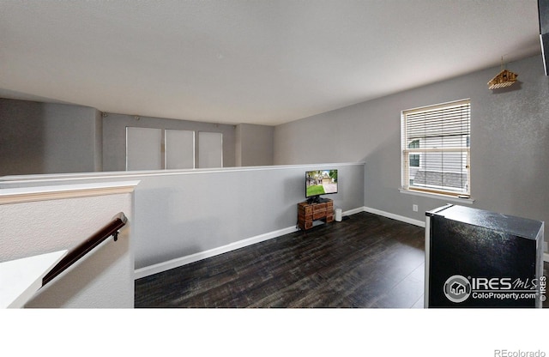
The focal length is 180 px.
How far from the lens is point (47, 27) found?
1714 mm

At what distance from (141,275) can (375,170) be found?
4283 millimetres

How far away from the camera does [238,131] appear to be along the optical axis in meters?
6.77

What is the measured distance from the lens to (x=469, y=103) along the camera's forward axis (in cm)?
275

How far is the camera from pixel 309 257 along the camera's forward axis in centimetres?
229

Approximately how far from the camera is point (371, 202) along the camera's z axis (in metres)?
4.08

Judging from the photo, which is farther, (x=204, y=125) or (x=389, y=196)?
(x=204, y=125)

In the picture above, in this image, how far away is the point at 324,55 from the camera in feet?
7.35

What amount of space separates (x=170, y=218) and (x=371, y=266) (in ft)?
7.70

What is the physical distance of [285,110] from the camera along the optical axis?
4.88 metres

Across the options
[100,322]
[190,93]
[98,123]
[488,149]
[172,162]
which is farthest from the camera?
[172,162]

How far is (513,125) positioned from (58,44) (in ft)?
18.0

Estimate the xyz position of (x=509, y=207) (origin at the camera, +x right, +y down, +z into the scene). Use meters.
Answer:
(3.16, 0.39, 2.46)

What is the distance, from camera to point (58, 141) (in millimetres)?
4188

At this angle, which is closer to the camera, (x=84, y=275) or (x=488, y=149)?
(x=84, y=275)

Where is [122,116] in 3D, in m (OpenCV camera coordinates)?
(-4.29, -1.75, 5.16)

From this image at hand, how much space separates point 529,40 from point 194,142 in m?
6.88

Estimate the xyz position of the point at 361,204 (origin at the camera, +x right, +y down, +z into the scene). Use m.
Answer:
(1.98, 0.60, 4.18)

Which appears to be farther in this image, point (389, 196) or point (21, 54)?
point (389, 196)

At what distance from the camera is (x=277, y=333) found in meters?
0.34

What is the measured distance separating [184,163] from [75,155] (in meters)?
2.47

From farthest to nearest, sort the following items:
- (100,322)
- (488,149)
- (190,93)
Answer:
(190,93) → (488,149) → (100,322)

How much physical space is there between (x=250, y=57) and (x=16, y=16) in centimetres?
205
